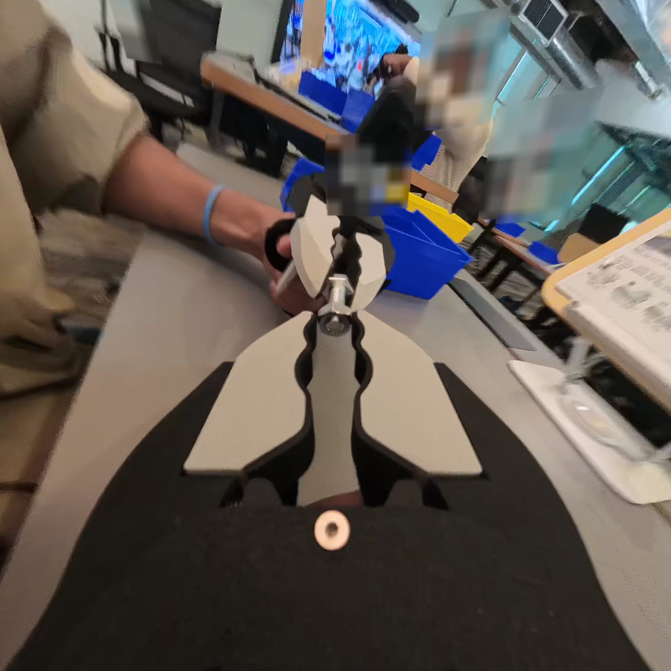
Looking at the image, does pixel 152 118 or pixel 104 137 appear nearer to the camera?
pixel 104 137

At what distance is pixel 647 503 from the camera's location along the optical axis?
13.50 inches

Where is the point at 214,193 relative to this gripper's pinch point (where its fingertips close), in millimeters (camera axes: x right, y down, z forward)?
(-133, -147, 167)

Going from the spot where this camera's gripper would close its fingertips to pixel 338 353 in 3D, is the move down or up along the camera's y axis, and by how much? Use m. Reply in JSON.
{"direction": "down", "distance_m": 0.030}

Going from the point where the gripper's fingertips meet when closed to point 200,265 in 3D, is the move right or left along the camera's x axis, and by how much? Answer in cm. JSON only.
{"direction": "left", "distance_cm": 15.6}

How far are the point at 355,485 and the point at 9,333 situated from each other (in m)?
0.287

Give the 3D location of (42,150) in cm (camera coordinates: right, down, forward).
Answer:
(-26.7, -16.8, 25.6)

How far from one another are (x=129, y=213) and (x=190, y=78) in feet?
7.909

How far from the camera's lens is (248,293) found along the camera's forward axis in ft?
1.073

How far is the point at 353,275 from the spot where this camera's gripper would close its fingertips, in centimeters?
5.5

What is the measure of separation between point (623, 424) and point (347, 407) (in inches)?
21.27

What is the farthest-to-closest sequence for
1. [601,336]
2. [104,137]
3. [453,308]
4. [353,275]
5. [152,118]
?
1. [152,118]
2. [453,308]
3. [601,336]
4. [104,137]
5. [353,275]

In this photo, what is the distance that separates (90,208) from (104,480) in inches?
11.92

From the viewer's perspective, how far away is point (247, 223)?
1.027 feet

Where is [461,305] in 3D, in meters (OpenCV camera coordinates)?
(0.266, -0.062, 0.595)

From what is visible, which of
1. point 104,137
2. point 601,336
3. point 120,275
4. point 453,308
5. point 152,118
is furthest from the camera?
point 152,118

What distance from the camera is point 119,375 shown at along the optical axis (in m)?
0.198

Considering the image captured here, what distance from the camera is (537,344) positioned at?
61.5 cm

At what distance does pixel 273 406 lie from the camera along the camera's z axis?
3.07 inches

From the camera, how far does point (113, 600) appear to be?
41 millimetres

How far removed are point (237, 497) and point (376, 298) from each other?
413mm

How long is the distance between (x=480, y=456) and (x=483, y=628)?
3.2cm

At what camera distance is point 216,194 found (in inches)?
12.20

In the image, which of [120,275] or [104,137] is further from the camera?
[120,275]

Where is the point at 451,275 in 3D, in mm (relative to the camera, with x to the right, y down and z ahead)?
(205, -106, 497)

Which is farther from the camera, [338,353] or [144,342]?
[338,353]

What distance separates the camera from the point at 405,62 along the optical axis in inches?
41.22
